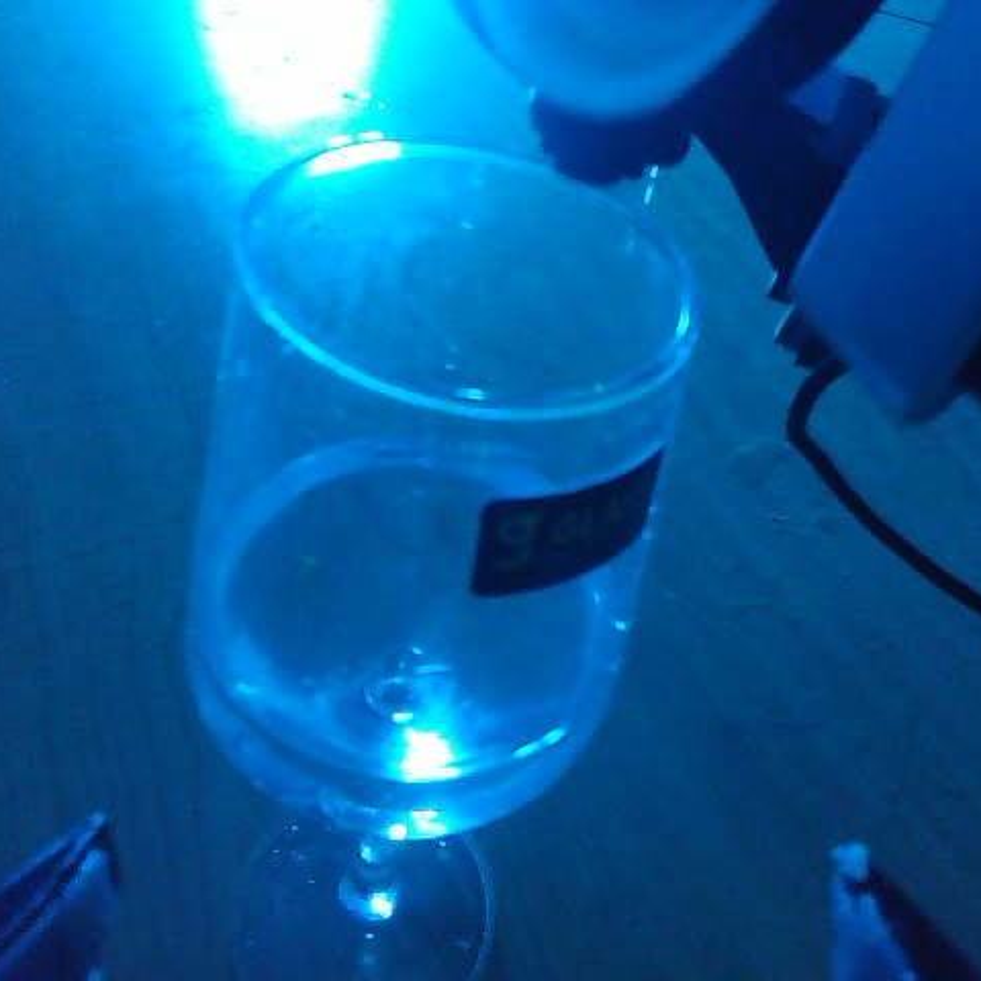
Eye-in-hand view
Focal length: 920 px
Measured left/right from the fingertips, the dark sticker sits 0.4 in to the right.
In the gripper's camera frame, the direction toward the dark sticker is up.
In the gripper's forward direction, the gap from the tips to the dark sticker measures 1.1 in.
